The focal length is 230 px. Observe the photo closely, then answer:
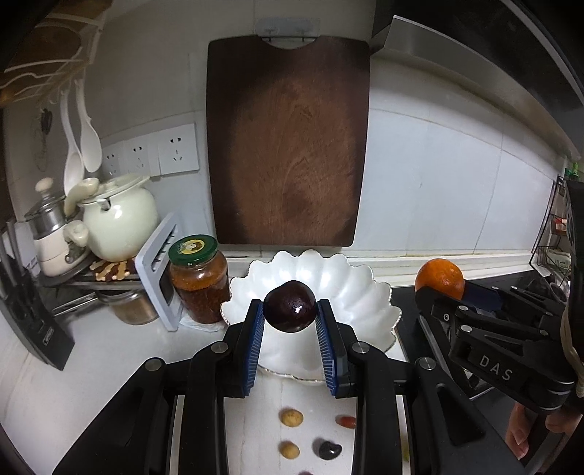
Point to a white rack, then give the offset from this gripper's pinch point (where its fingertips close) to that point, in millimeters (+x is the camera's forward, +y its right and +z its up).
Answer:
[157, 270], offset (176, -207, 0)

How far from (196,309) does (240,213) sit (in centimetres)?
18.7

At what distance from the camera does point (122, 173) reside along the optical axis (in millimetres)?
362

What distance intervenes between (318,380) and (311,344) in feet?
0.384

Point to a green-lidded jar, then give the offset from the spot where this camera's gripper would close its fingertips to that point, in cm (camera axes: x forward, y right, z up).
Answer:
[199, 279], offset (19.1, -13.8, -1.3)

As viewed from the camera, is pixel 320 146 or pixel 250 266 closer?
pixel 320 146

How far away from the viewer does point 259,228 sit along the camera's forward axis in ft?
1.358

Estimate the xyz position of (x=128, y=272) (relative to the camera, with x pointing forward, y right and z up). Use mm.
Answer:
(294, -261, -39)

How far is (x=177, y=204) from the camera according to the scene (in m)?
0.417

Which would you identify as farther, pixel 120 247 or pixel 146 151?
pixel 146 151

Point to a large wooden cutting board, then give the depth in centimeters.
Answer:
(288,146), 33.8 centimeters

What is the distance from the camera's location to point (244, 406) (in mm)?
253

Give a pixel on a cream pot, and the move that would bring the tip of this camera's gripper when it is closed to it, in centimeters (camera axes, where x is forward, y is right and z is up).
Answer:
[116,223], offset (14.6, -27.2, 7.4)

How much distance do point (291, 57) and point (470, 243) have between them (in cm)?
61.5

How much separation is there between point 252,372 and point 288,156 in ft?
1.102

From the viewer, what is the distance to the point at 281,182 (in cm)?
36.9

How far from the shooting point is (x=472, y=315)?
0.093 metres

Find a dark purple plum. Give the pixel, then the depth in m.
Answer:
[290,306], 0.113 m

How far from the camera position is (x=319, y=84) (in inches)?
11.11

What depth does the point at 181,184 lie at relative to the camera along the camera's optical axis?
39.4cm

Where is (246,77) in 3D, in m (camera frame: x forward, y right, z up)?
(0.275, -0.067, 0.269)

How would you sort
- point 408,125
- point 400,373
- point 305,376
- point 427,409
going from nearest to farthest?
point 427,409, point 400,373, point 305,376, point 408,125

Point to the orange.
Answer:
[440, 276]
